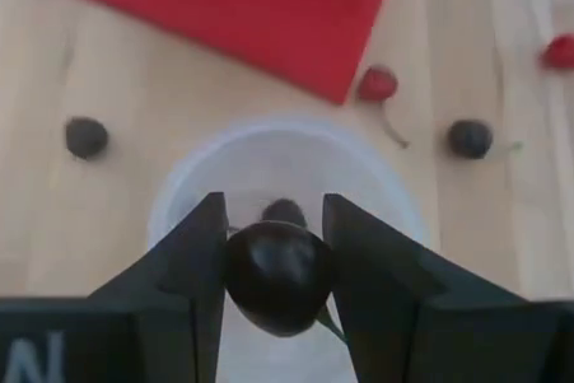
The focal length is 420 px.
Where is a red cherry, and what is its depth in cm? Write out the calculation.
Location: (567, 56)
Edges: (567, 33), (567, 69)
Span in pixels = 69 - 33 = 36 px
Physical span: about 2.4 cm
Depth = focal length * physical span / span in pixels = 420 * 2.4 / 36 = 28.0 cm
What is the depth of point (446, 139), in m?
0.27
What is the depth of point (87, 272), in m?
0.23
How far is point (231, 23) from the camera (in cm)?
26.8
